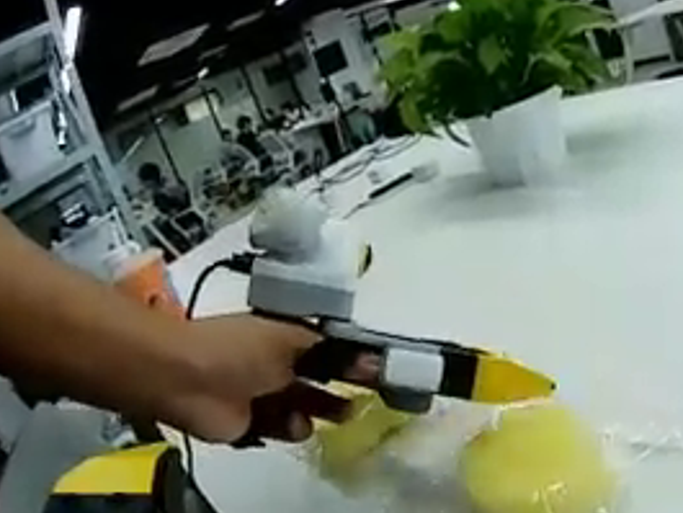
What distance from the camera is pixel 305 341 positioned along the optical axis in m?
0.304

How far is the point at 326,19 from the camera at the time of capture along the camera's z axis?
5618 millimetres

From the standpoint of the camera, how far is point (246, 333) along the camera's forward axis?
0.302 m

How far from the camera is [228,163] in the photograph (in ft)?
19.594

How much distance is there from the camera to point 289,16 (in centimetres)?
564.0

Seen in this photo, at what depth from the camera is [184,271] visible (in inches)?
56.39

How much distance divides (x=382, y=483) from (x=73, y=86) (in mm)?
2292

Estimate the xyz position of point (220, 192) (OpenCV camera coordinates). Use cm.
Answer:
(-138.1, -68.6, 598.3)

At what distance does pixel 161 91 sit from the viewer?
18.925 feet

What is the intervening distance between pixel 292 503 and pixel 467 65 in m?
0.617

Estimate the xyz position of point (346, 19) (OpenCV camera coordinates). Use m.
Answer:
(-0.053, -2.572, 5.599)

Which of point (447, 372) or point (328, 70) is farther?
point (328, 70)

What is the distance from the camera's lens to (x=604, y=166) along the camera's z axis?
2.330ft

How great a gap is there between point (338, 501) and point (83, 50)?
17.653 feet

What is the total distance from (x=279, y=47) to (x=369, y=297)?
5691 mm

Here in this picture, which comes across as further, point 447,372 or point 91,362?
point 447,372
